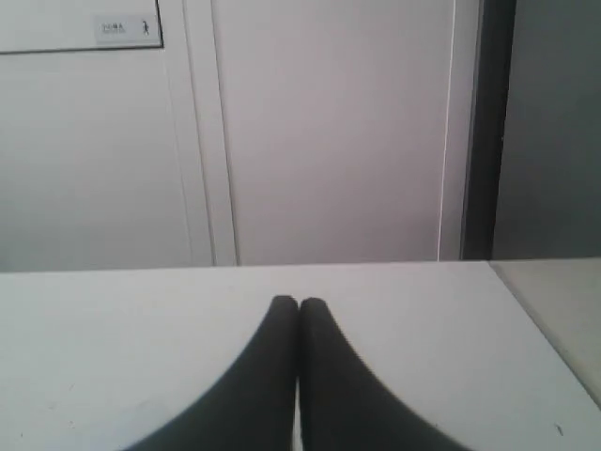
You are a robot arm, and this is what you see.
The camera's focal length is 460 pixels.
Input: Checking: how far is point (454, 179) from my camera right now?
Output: 41.6 in.
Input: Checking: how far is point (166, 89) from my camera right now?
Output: 40.0 in.
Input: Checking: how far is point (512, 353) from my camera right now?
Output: 21.7 in.
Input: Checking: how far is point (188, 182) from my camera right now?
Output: 42.8 in.
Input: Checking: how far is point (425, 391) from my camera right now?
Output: 19.8 in.
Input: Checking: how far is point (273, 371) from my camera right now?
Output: 3.2 in.
